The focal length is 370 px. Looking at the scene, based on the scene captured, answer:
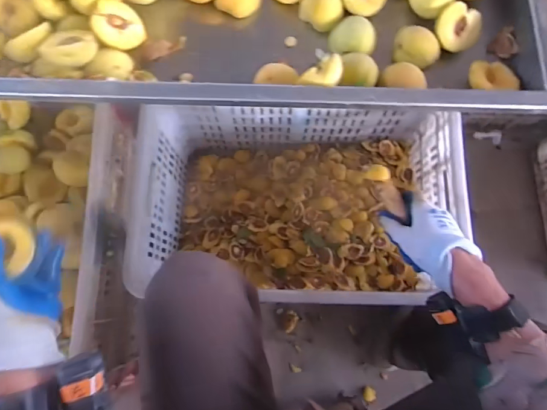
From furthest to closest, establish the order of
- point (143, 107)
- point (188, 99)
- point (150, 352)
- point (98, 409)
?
point (143, 107) > point (188, 99) > point (150, 352) > point (98, 409)

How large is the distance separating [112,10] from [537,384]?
2.027 ft

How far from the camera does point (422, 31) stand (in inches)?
18.73

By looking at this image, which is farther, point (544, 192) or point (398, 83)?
point (544, 192)

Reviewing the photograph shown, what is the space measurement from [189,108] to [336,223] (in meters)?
0.35

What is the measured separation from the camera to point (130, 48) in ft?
1.58

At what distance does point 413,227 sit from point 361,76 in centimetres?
19.8

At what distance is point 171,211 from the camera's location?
75.1 cm

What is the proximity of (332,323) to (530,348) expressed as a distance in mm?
477

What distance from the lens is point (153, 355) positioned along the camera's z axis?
399 mm

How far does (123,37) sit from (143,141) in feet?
0.58

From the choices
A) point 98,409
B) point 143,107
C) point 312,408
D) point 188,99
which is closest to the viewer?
point 98,409

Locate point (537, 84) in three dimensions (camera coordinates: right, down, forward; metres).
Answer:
(0.318, -0.145, 0.448)

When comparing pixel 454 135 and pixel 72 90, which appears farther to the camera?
pixel 454 135

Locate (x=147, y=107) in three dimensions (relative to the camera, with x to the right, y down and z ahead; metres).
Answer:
(-0.207, -0.159, 0.615)

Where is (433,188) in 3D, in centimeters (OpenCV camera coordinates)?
(29.1, -2.9, 67.5)

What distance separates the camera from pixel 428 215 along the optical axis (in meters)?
0.42

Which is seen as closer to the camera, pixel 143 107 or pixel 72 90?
pixel 72 90

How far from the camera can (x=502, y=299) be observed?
357mm

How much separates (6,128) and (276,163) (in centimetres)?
49.0

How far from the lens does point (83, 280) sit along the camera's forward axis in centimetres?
53.0

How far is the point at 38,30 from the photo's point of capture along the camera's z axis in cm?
46.0

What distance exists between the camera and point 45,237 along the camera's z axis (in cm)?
42.8
